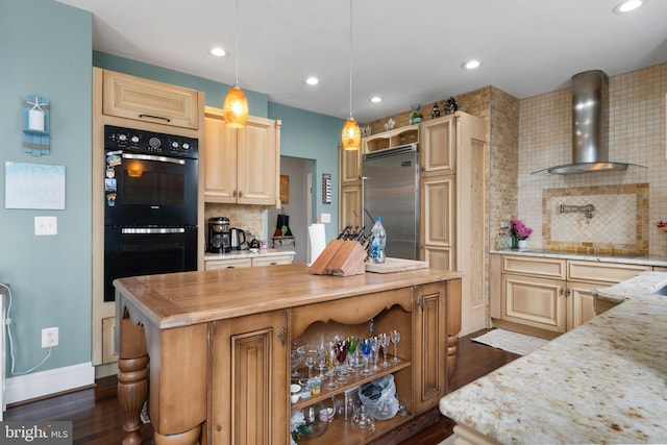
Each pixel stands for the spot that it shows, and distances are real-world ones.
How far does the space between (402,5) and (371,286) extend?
1999mm

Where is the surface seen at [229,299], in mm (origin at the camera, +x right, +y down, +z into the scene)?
(-399, 297, 1339)

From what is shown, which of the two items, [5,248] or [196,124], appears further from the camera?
[196,124]

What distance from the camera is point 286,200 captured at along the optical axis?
20.9 feet

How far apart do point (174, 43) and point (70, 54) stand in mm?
788

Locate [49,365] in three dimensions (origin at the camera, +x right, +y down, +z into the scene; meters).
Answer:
(-1.94, 0.98, 2.38)

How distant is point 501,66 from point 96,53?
3.73 meters

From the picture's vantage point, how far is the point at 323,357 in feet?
5.78

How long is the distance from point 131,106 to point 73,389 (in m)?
2.11

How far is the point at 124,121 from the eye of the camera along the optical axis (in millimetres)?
2699

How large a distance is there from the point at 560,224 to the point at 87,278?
4.56m

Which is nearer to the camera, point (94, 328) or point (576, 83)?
point (94, 328)

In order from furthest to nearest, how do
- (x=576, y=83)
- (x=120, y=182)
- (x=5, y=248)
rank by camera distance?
(x=576, y=83), (x=120, y=182), (x=5, y=248)

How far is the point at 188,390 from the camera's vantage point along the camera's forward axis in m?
1.13

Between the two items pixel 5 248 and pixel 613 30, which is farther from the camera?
pixel 613 30

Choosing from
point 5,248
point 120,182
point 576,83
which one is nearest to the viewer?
point 5,248

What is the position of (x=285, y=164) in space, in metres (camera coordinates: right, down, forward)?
(-0.90, -1.09, 6.47)

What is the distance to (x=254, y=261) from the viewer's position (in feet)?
11.2

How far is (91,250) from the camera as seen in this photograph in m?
2.54

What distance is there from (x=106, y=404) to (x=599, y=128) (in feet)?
15.7

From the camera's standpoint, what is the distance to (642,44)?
9.61 ft

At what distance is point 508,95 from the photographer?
4074 millimetres

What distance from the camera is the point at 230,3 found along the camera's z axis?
2.42 meters
